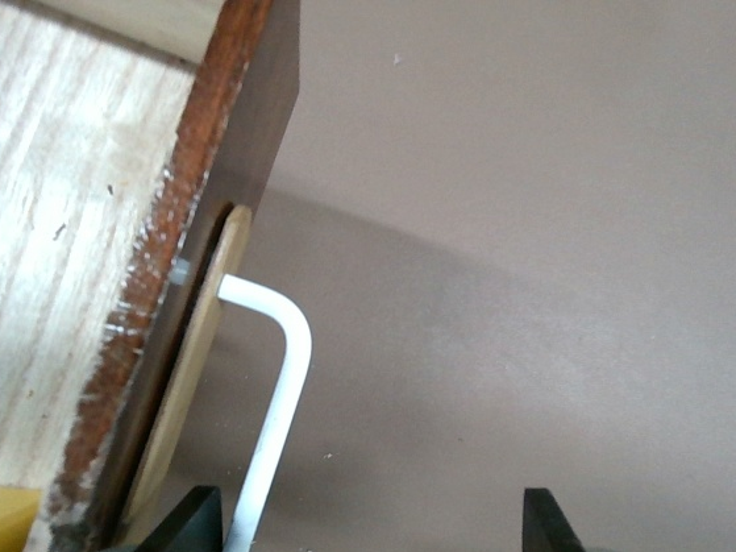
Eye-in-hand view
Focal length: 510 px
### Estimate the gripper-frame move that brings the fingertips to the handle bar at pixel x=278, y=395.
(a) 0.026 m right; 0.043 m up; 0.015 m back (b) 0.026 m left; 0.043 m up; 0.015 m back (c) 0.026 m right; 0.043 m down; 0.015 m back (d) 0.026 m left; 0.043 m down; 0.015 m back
(b)

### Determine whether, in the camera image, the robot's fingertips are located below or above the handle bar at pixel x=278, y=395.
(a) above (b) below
(b)

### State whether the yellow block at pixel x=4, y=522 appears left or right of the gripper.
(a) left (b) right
(a)

